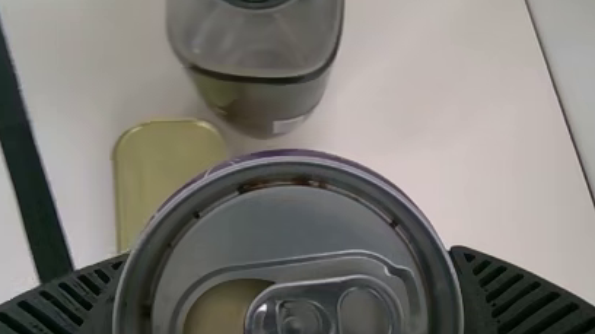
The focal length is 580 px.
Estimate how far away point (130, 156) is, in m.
0.274
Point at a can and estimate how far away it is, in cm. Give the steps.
Pixel: (295, 235)
Opposite edges: (113, 324), (461, 324)
Size in the image = 461 - 113 = 348 px
Actual size: about 5.5 cm
Distance = focal length * actual size / size in the image = 580 * 5.5 / 348 = 9.2 cm
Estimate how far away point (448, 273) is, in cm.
9.3
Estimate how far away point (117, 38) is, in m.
0.325
